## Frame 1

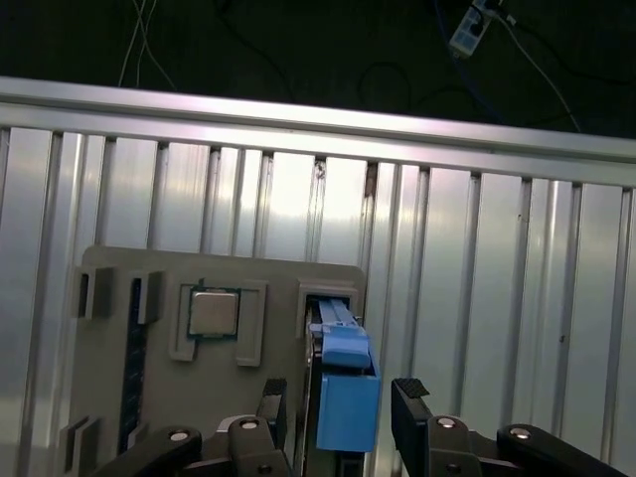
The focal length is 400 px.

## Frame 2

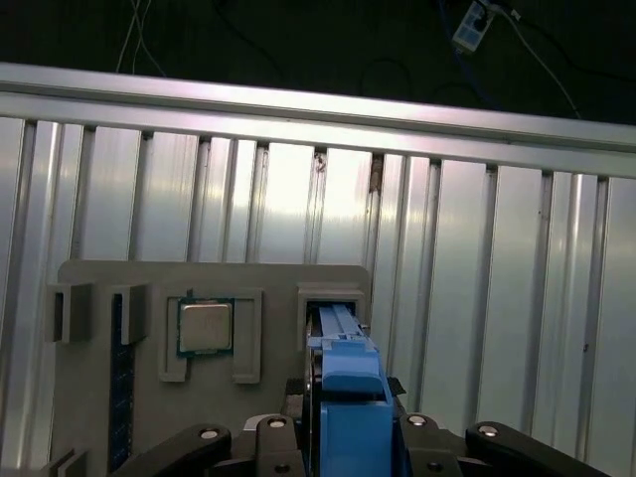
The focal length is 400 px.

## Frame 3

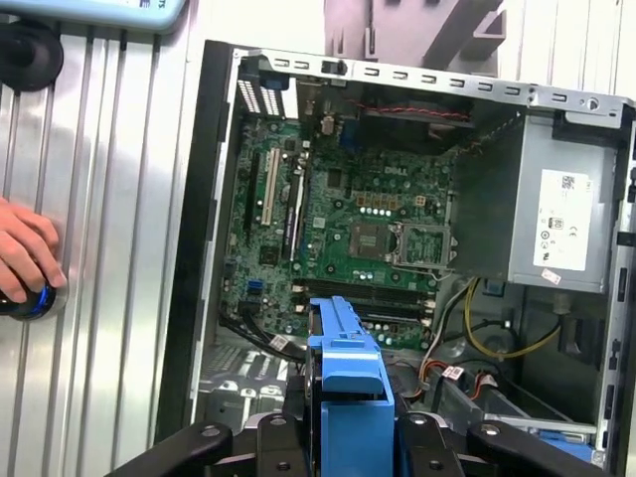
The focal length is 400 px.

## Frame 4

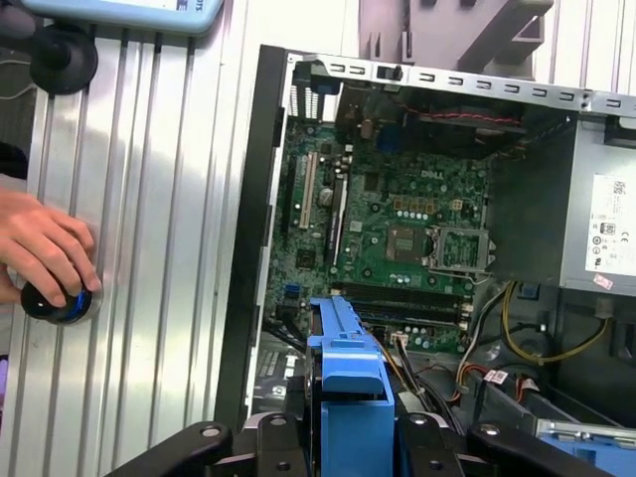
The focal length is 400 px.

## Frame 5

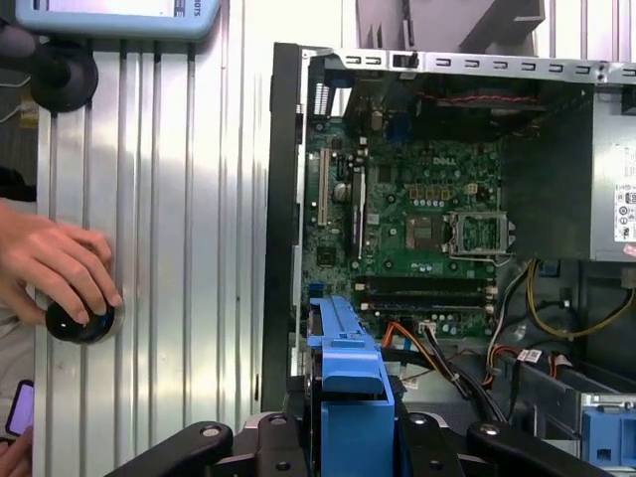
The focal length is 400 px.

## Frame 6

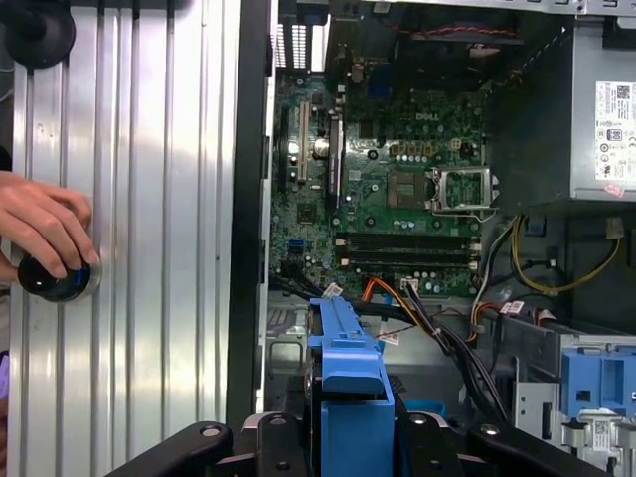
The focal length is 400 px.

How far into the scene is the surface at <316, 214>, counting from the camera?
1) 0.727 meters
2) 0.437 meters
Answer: 2) 0.437 meters
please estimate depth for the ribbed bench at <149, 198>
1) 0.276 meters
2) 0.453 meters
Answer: 2) 0.453 meters
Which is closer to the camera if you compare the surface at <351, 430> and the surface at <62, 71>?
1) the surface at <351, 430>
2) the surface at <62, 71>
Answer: 1) the surface at <351, 430>
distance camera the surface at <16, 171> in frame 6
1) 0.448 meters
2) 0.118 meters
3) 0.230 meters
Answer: 1) 0.448 meters
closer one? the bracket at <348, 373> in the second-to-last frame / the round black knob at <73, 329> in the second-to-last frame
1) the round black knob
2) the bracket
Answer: 2) the bracket
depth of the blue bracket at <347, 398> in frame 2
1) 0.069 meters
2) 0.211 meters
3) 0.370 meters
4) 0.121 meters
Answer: 4) 0.121 meters
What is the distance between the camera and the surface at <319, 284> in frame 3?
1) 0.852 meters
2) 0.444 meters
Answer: 2) 0.444 meters
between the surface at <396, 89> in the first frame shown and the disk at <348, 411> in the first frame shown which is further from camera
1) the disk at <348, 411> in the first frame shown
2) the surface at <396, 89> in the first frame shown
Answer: 2) the surface at <396, 89> in the first frame shown
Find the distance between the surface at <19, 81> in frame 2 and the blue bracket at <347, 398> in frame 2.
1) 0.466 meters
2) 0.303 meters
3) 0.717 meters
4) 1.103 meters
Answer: 2) 0.303 meters
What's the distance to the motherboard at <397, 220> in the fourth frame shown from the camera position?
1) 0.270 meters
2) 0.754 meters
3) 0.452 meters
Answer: 3) 0.452 meters
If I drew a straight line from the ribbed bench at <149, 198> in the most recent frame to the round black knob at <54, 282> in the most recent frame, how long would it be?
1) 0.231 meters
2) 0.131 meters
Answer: 2) 0.131 meters
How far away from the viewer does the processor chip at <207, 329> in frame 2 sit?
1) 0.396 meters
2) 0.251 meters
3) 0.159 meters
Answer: 2) 0.251 meters
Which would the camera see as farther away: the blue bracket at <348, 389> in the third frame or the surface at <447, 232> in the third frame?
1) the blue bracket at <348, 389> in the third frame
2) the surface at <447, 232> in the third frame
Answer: 2) the surface at <447, 232> in the third frame
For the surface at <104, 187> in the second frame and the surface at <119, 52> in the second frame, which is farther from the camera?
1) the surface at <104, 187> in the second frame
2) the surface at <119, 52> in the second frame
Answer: 2) the surface at <119, 52> in the second frame
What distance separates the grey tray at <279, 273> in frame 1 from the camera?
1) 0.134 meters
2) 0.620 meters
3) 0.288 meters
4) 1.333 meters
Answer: 3) 0.288 meters
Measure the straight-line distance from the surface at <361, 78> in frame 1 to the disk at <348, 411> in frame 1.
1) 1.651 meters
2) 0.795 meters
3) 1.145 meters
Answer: 3) 1.145 meters
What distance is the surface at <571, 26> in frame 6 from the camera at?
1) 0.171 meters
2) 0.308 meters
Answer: 2) 0.308 meters
